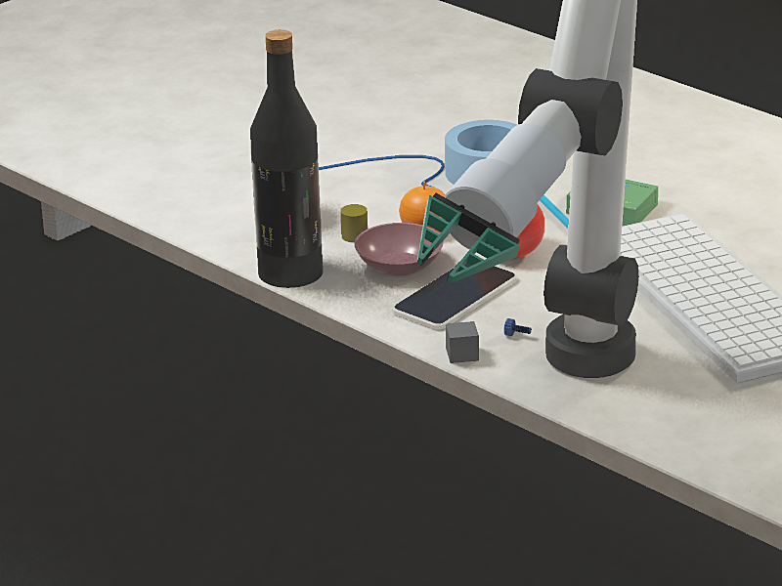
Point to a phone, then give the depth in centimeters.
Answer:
(453, 298), 293.8 centimeters

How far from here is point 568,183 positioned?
10.512 ft

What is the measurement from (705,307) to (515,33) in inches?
33.09

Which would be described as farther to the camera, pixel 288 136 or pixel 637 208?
pixel 637 208

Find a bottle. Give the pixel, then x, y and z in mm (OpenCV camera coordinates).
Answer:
[285, 176], at (-119, -132, 2916)

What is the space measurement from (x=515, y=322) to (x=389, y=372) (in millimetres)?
1331

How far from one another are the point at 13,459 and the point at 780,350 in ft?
5.161

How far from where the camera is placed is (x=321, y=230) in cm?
298.9

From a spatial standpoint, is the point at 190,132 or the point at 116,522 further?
the point at 116,522

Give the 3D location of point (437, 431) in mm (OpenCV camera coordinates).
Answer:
(73, 216, 4038)

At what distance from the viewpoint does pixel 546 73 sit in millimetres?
2539

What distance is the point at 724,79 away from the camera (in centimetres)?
516.8

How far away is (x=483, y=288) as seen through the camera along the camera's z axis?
9.698 feet

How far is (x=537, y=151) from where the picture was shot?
96.61 inches

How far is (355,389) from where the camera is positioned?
4.156 meters

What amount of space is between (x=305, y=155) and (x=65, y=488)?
46.21 inches

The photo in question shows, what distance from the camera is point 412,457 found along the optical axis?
3.973 meters

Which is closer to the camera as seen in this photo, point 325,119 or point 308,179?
point 308,179

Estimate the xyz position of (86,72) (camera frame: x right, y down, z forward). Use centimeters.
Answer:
(-41.7, -30.2, 353.6)
